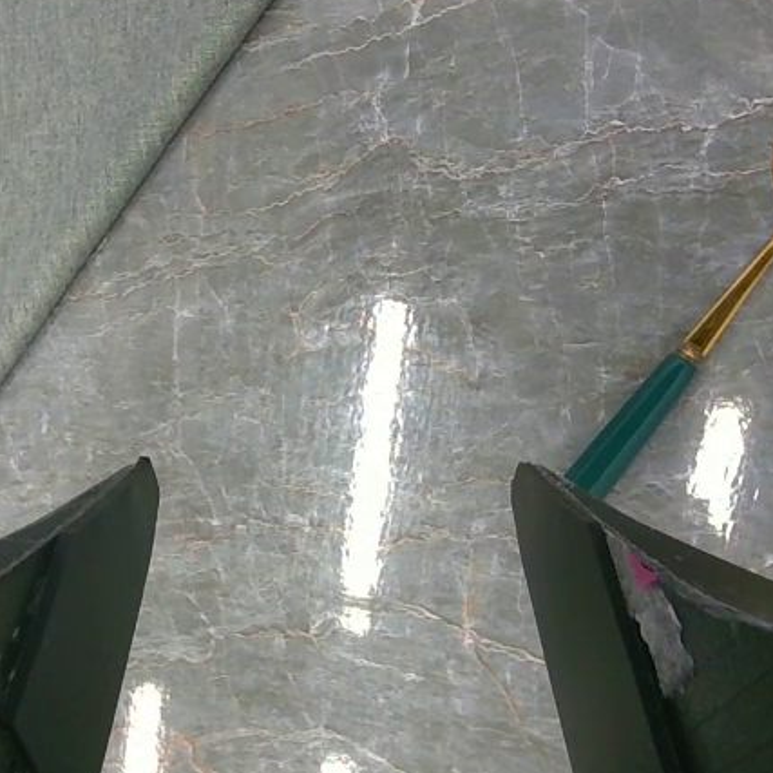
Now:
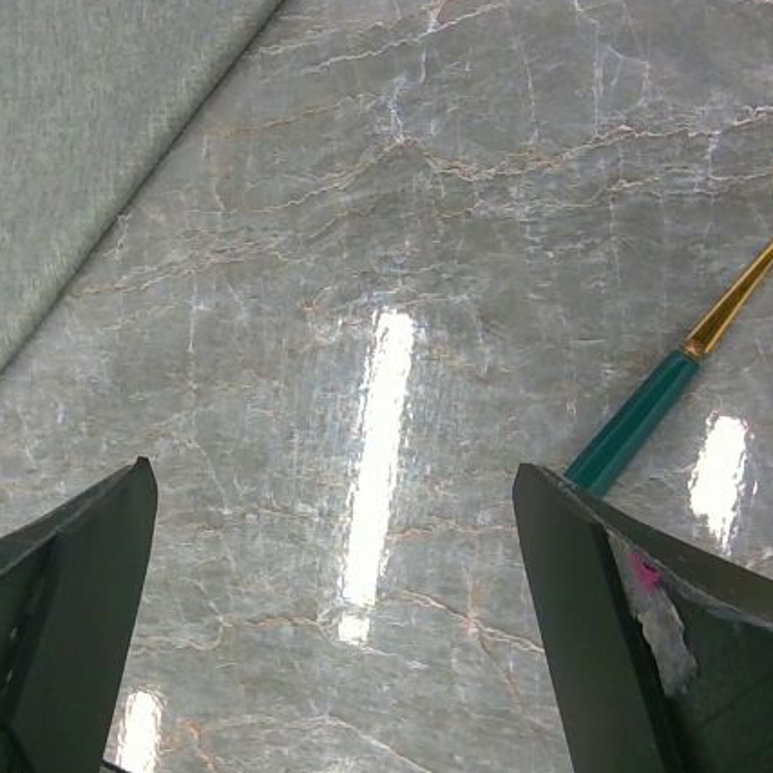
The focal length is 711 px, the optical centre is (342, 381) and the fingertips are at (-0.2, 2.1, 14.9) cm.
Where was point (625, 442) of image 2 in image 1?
[622, 448]
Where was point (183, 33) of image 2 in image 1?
[169, 41]
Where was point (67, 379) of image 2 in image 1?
[51, 388]
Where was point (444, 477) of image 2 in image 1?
[436, 485]
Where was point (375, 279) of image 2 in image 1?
[362, 283]
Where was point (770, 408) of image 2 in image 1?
[771, 411]
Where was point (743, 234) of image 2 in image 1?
[740, 232]
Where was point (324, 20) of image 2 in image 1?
[305, 15]
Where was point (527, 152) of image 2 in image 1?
[516, 150]
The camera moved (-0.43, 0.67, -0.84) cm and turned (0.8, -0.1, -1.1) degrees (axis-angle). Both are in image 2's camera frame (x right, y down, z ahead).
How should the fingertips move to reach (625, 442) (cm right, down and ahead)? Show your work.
Same point in image 1: (622, 448)
Lens distortion: small
With the camera's turn undone = (622, 448) rotated by (-0.8, 0.1, 1.1) degrees = (622, 463)
Shift in y = 463 - 442 = 21 px
Pixels from centre = 463 - 381 = 82 px
Depth = (focal length * move down - pixels from centre * move ahead) / shift = (711 * 0.67 - 82 * (-0.84)) / 21 = (476.37 - (-68.88)) / 21 = 545.25 / 21 = 26.0 cm
Right of the camera = (x - centre x) * depth / focal length = (625 - 342) * 26.0 / 711 = 10.3 cm
Down from the camera = (y - centre y) * depth / focal length = (442 - 381) * 26.0 / 711 = 2.2 cm
From the fingertips = (right, down, depth) - fingertips = (10.3, 2.2, 26.0) - (-0.2, 2.1, 14.9) = (10.5, 0.1, 11.1) cm
Is that point where the fingertips would close? no
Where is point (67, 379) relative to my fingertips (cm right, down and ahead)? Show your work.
Same point in image 1: (51, 388)
Lens distortion: small
With the camera's turn undone = (51, 388) rotated by (-0.8, 0.1, 1.1) degrees = (52, 392)
Shift in x = 52 - 67 = -15 px
Pixels from centre = 52 - 342 = -290 px
Depth = (focal length * move right - pixels from centre * move ahead) / shift = (711 * (-0.43) - (-290) * (-0.84)) / (-15) = (-305.73 - 243.6) / (-15) = -549.33 / (-15) = 36.6 cm
Right of the camera = (x - centre x) * depth / focal length = (67 - 342) * 36.6 / 711 = -14.2 cm
Down from the camera = (y - centre y) * depth / focal length = (379 - 381) * 36.6 / 711 = -0.1 cm
From the fingertips = (right, down, depth) - fingertips = (-14.2, -0.1, 36.6) - (-0.2, 2.1, 14.9) = (-14.0, -2.2, 21.7) cm
Is that point where the fingertips would close? no
